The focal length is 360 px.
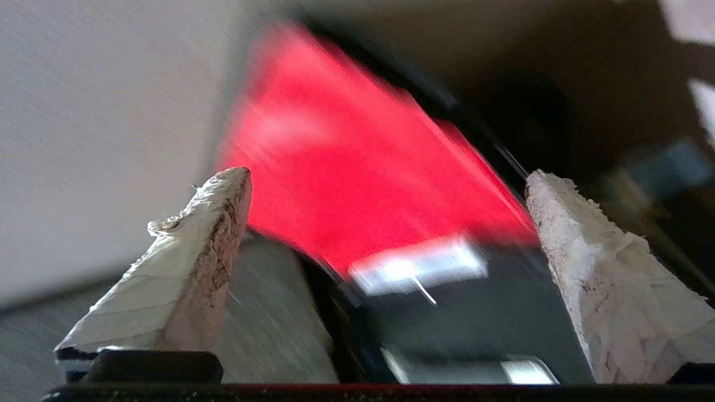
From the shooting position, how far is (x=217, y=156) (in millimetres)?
309

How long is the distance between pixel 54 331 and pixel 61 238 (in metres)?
0.23

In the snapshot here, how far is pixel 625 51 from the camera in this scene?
274 mm

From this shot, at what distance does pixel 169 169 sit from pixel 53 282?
35.8 centimetres

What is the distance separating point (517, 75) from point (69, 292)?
653mm

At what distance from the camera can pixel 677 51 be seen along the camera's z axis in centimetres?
25.4

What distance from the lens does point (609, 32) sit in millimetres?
276

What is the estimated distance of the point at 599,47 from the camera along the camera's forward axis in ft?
0.93

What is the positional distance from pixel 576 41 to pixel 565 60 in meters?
0.02

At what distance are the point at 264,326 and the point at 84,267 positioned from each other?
0.918 ft

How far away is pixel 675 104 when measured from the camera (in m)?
0.26

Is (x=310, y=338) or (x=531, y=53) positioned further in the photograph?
(x=310, y=338)

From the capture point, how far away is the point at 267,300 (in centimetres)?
63.8

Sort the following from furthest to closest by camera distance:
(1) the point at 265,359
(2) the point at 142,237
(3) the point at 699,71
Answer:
(1) the point at 265,359 > (2) the point at 142,237 > (3) the point at 699,71

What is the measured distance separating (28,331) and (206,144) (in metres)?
0.43

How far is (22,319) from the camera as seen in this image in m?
0.49

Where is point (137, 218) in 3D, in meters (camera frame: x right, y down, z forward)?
(-0.234, 0.017, 0.380)

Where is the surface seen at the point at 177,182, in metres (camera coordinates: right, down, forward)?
(-0.166, -0.018, 0.331)

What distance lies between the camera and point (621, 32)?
0.892 feet

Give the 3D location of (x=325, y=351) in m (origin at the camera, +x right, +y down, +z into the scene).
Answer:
(-0.062, 0.272, 0.658)

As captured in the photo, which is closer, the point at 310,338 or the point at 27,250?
the point at 27,250

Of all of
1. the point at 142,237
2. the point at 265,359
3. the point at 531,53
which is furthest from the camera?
the point at 265,359

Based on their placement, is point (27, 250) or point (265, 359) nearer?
point (27, 250)
